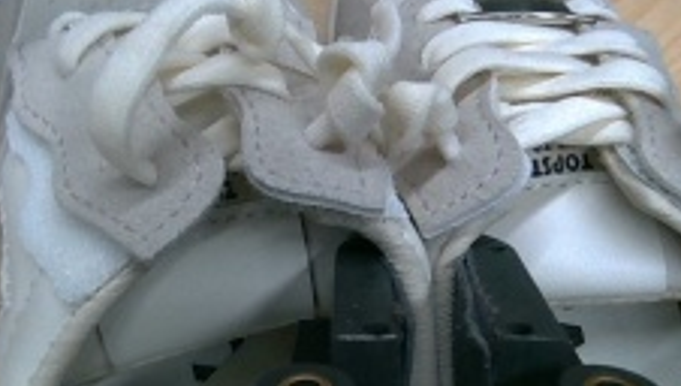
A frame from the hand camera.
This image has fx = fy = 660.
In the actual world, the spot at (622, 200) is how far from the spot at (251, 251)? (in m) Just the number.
0.059
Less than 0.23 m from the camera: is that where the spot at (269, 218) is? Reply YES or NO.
YES
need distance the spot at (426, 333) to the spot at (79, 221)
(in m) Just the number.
0.049
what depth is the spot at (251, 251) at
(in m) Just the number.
0.095
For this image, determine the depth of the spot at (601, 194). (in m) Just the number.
0.104
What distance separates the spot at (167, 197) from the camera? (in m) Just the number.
0.087
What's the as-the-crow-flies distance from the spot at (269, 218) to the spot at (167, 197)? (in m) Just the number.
0.016
